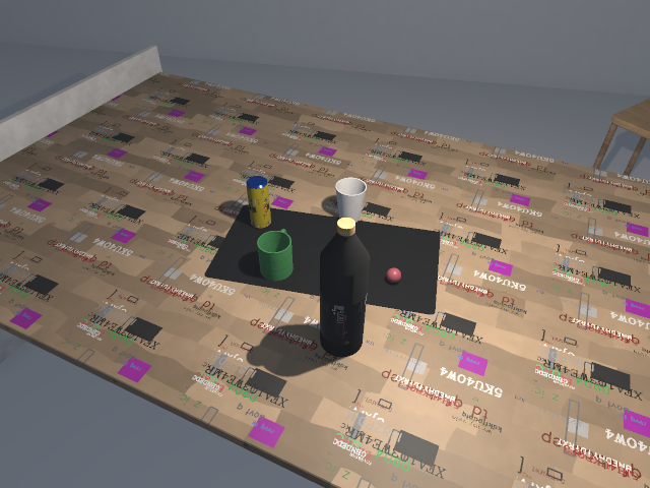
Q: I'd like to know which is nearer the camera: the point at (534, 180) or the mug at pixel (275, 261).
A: That would be the mug at pixel (275, 261).
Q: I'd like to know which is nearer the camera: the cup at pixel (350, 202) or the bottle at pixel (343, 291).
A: That would be the bottle.
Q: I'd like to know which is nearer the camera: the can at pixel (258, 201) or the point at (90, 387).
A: That would be the can at pixel (258, 201).
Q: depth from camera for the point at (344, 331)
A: Roughly 92cm.
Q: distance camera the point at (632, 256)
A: The camera is 120cm from the point at (632, 256).
